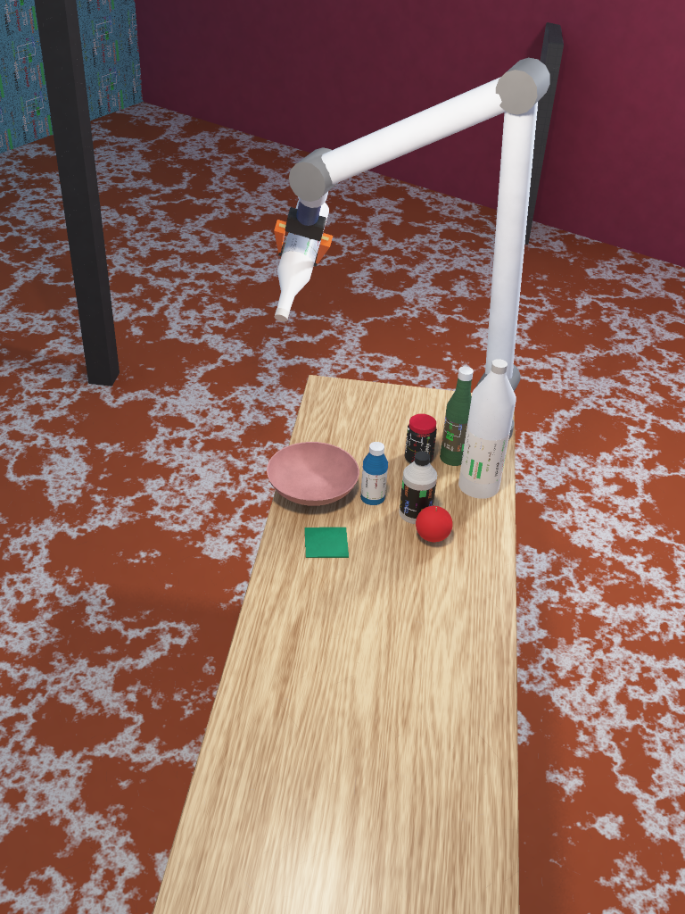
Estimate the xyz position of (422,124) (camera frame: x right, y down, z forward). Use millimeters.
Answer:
(148, -617, 1811)

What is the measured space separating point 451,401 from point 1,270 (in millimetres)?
2589

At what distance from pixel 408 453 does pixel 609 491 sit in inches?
45.54

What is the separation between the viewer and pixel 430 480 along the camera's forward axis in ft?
6.330

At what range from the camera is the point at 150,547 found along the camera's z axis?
9.061ft

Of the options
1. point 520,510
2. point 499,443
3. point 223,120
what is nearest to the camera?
point 499,443

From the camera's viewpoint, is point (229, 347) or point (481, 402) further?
point (229, 347)

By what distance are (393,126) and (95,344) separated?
1.723 m

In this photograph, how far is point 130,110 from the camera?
5.493m

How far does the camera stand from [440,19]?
14.246 ft

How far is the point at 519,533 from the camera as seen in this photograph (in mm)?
2877

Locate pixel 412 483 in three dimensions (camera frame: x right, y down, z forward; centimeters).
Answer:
(13.8, 5.2, 192.9)

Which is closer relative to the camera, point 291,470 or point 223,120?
point 291,470

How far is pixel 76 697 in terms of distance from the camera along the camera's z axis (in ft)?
7.707

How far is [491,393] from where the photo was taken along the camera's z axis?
1914 millimetres

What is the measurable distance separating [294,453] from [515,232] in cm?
64.7

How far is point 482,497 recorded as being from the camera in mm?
2060

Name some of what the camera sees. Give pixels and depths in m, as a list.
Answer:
- tile (325, 543): 1.930 m
- bottle (457, 419): 2.068 m
